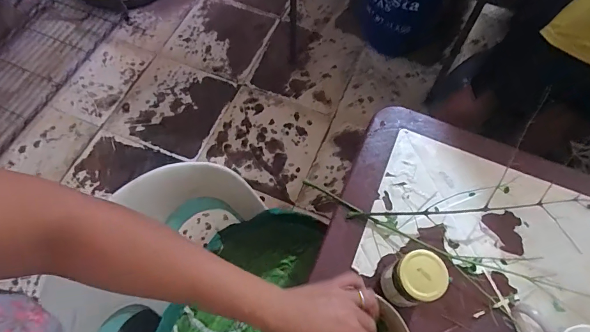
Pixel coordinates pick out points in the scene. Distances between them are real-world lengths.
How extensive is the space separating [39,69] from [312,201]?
1.23 metres

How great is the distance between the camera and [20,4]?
1627 millimetres

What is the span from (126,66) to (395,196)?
4.667 feet

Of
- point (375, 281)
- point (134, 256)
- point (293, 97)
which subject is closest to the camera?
point (134, 256)

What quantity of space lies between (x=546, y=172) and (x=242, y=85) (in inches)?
46.30

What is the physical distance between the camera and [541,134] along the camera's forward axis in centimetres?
82.3

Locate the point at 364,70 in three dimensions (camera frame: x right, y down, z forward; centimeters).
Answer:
(29.4, -40.1, 158.4)

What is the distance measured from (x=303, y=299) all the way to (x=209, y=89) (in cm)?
131.1

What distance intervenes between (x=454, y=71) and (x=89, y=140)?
1.43 metres

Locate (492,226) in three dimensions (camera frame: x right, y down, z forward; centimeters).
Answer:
(31.0, 9.5, 58.8)

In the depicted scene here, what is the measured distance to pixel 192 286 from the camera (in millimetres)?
338

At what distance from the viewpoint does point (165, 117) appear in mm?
1490

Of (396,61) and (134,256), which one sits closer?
(134,256)

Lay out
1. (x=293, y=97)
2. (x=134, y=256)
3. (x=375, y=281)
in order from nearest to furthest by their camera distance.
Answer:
(x=134, y=256)
(x=375, y=281)
(x=293, y=97)

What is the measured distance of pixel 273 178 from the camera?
1379 millimetres

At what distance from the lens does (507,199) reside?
58.6cm

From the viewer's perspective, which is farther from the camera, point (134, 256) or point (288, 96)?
point (288, 96)

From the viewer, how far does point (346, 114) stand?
1.48m

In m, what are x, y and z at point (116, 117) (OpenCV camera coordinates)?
(-0.699, -0.190, 1.482)

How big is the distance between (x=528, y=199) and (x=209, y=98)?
124.9 centimetres

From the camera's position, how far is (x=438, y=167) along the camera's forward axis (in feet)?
2.07

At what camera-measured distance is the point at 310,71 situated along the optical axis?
1.57 meters
